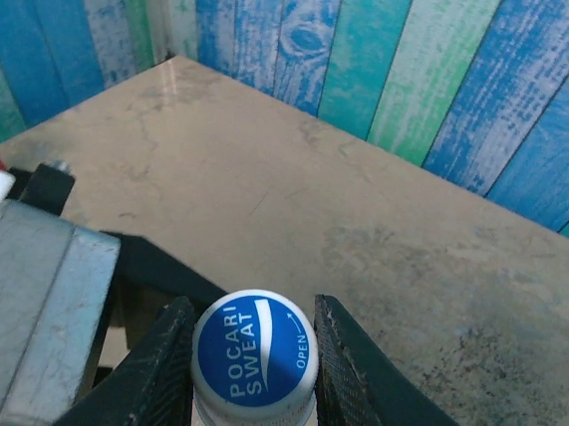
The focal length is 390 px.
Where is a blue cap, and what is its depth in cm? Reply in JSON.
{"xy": [253, 349], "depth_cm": 8.1}
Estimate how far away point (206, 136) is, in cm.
60.9
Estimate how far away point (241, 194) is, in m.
0.526
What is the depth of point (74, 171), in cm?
54.8
